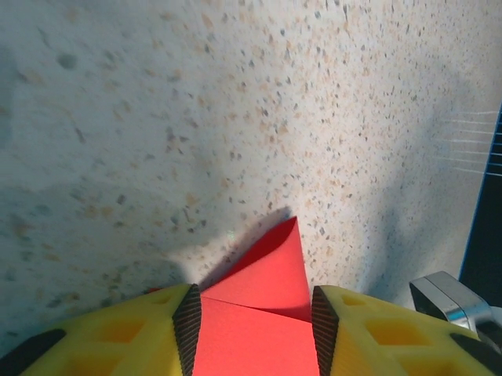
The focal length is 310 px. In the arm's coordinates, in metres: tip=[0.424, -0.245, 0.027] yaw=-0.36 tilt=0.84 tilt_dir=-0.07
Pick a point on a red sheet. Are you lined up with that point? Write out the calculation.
Red sheet: at (263, 286)
Where the gripper would land if lowered straight down: (224, 282)
Gap right in the image ≈ 0.018 m
Gap up in the image ≈ -0.010 m
Image right, in the arm's axes = (cos(yaw), sin(yaw)) = (cos(-0.36), sin(-0.36)) = (0.936, -0.352)
Image up, in the arm's axes = (-sin(yaw), cos(yaw)) = (0.352, 0.936)
Move = gap right * image right + gap up * image up = 0.018 * (0.936, -0.352) + (-0.010) * (0.352, 0.936) = (0.013, -0.016) m
New position = tip + move = (0.424, -0.245) + (0.013, -0.016) = (0.437, -0.261) m
Length of the move = sqrt(0.013^2 + (-0.016)^2) = 0.021 m
Lined up (within 0.02 m)? 0.021 >= 0.02, so no
